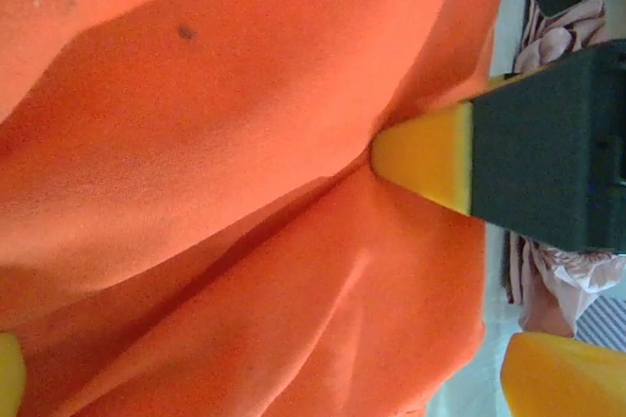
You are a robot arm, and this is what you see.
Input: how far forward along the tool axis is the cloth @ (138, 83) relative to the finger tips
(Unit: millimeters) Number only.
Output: 37
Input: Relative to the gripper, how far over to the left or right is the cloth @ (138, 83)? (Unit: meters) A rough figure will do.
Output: 0.03 left
